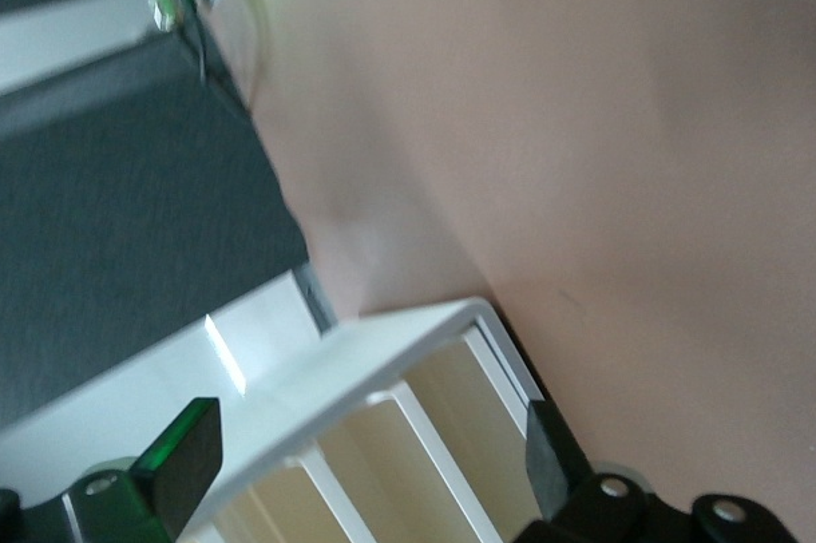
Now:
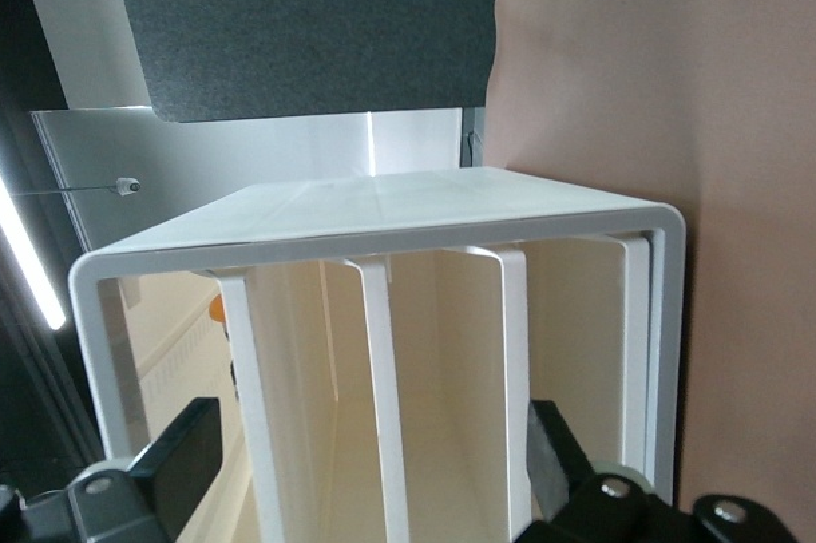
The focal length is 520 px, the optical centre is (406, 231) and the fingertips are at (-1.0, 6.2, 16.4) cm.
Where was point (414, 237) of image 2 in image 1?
[326, 414]
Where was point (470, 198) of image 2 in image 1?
[348, 359]
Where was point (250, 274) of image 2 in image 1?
[216, 520]
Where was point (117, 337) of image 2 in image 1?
out of view
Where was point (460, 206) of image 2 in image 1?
[345, 369]
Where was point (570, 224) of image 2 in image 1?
[425, 341]
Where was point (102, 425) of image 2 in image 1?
out of view
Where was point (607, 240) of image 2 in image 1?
[453, 340]
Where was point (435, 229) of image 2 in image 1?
[339, 397]
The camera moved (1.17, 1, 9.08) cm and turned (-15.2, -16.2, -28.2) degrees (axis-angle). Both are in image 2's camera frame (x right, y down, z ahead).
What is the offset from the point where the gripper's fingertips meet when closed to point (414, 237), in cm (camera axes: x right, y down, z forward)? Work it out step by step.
Same point in image 1: (326, 414)
Lens distortion: small
With the camera's turn undone = (326, 414) rotated by (15.2, 16.2, 28.2) degrees = (430, 251)
Parallax in x = 430 - 414 = 16 px
Pixels from centre = 430 - 406 = 24 px
Depth = (focal length × move right - pixels from centre × move ahead) / parallax = (520 × 1.17 - 24 × 9.08) / 16 = (608.4 - 217.92) / 16 = 390.48 / 16 = 24.4 cm
Right of the camera = (x - centre x) × depth / focal length = (414 - 406) × 24.4 / 520 = 0.4 cm
Down from the camera = (y - centre y) × depth / focal length = (237 - 231) × 24.4 / 520 = 0.3 cm
From the fingertips = (right, down, depth) - fingertips = (0.4, 0.3, 24.4) - (-1.0, 6.2, 16.4) = (1.4, -5.9, 8.0) cm
Between the fingers? no
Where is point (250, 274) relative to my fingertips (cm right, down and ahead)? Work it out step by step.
Same point in image 1: (216, 520)
Lens distortion: small
With the camera's turn undone = (216, 520) rotated by (15.2, 16.2, 28.2) degrees = (310, 279)
Parallax in x = 310 - 250 = 60 px
Pixels from centre = 310 - 406 = -96 px
Depth = (focal length × move right - pixels from centre × move ahead) / parallax = (520 × 1.17 - (-96) × 9.08) / 60 = (608.4 - (-871.68)) / 60 = 1480.08 / 60 = 24.7 cm
Right of the camera = (x - centre x) × depth / focal length = (250 - 406) × 24.7 / 520 = -7.4 cm
Down from the camera = (y - centre y) × depth / focal length = (274 - 231) × 24.7 / 520 = 2.0 cm
From the fingertips = (right, down, depth) - fingertips = (-7.4, 2.0, 24.7) - (-1.0, 6.2, 16.4) = (-6.4, -4.2, 8.3) cm
Between the fingers? no
